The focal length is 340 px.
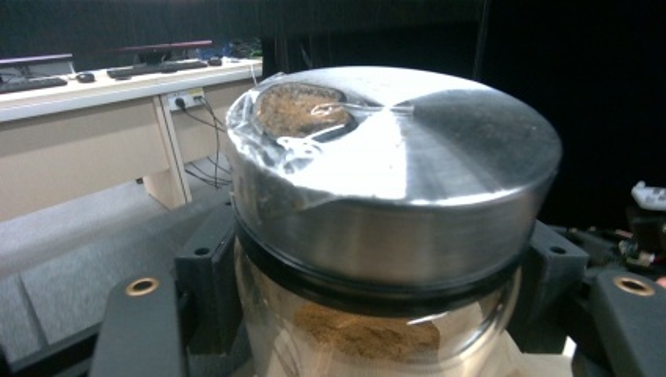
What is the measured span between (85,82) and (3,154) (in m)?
0.401

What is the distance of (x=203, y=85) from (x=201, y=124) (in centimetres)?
19.1

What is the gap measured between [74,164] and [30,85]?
0.344 m

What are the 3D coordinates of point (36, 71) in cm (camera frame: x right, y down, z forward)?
(-127.2, -50.5, 145.4)

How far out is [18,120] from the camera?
116.7 cm

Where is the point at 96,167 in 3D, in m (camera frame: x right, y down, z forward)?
(-0.966, -0.088, 1.383)

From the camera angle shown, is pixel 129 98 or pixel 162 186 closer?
pixel 129 98

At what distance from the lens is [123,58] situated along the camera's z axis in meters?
1.642

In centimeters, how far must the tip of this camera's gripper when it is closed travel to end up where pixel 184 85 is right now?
163.2

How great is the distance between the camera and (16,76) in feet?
4.644

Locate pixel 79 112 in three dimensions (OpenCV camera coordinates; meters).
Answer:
(-0.965, -0.292, 1.286)

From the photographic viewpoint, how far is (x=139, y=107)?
143.7cm

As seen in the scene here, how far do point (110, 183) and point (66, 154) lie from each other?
0.636ft

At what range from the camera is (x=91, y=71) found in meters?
1.544

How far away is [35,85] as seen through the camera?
4.322ft

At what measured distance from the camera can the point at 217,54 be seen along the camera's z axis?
1874 mm

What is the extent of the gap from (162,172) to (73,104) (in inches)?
19.23

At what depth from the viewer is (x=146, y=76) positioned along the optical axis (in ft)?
4.902

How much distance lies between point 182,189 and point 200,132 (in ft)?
0.959

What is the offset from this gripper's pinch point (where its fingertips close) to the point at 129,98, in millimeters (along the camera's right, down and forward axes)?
(-838, -377, 1266)

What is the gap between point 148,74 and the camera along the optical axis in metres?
1.528
